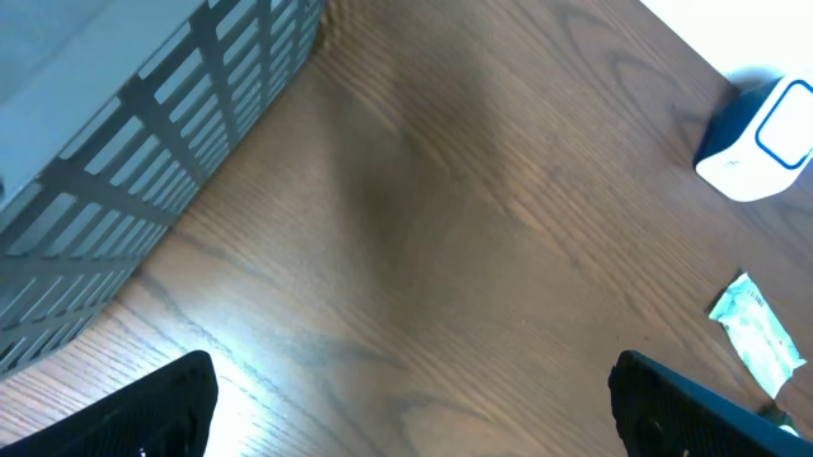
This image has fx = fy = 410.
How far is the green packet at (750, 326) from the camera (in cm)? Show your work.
Actual span ≈ 13.5 cm
Edge pixels: (725, 291), (789, 378)
Span in pixels = √((789 − 725)² + (378 − 291)²) = 108 px
Distance from the camera = focal length × actual span ÷ span in pixels = 410 × 13.5 ÷ 108 = 51.2 cm
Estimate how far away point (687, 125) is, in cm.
50.9
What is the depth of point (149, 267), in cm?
33.7
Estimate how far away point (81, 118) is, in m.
0.127
